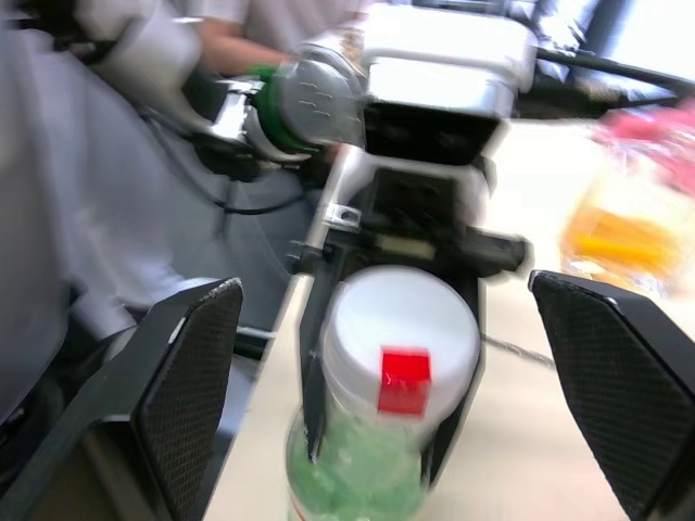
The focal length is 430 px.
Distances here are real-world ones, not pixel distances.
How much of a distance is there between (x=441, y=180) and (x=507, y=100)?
0.044 meters

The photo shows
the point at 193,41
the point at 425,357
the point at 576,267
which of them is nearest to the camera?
the point at 425,357

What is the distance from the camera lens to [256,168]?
347 millimetres

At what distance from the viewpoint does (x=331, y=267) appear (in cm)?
15.5

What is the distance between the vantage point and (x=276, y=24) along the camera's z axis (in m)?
0.926

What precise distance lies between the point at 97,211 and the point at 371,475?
0.965m

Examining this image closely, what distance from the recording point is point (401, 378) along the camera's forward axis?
9.0 cm

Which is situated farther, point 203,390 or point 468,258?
point 468,258

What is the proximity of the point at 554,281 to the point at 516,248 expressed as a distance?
0.189 feet

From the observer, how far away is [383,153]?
0.145 m

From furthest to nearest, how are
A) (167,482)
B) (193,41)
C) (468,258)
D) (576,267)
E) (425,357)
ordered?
(576,267)
(193,41)
(468,258)
(425,357)
(167,482)

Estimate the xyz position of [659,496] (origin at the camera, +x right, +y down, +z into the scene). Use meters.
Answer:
(0.047, 0.036, 0.063)

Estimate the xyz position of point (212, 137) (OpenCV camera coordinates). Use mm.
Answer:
(-103, -90, 326)

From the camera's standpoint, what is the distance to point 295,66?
268 millimetres

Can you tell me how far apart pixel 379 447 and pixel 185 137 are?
295 mm

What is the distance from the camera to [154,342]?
0.067 metres

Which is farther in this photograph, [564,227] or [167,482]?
[564,227]

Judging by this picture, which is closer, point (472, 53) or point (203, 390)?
point (203, 390)

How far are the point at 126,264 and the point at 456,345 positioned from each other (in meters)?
1.076

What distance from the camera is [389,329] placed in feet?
0.329

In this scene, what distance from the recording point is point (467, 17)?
0.106 meters

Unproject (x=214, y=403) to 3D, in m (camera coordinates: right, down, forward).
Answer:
(-0.026, 0.029, 0.083)

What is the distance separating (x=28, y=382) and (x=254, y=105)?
26.7 centimetres
